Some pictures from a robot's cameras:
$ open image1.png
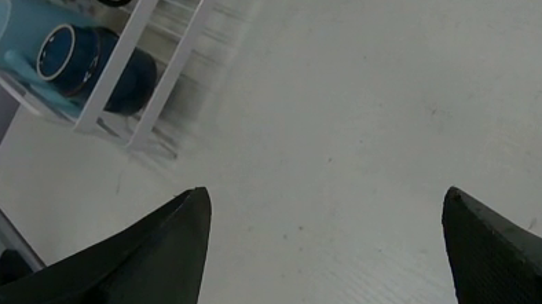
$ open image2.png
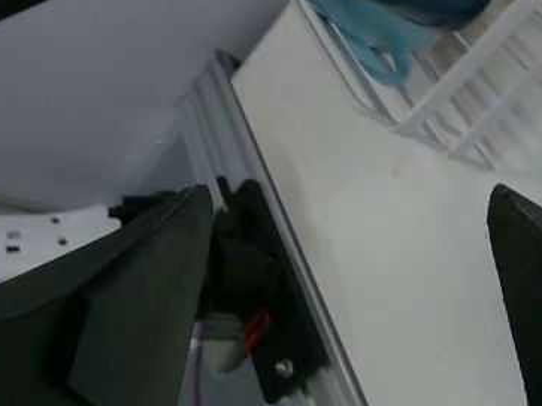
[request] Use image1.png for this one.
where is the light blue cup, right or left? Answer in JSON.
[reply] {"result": "left"}
